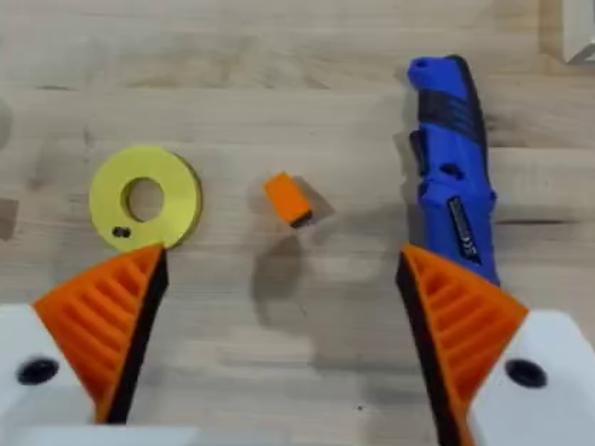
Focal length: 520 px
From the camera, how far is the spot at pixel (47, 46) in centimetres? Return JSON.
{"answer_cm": 44.1}
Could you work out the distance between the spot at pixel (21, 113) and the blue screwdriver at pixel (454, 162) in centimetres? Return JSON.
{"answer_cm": 36.1}
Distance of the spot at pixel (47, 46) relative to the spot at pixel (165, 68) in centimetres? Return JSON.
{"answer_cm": 10.8}
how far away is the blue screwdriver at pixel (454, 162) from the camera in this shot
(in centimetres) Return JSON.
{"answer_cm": 38.4}
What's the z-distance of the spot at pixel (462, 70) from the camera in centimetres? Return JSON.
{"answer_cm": 39.4}
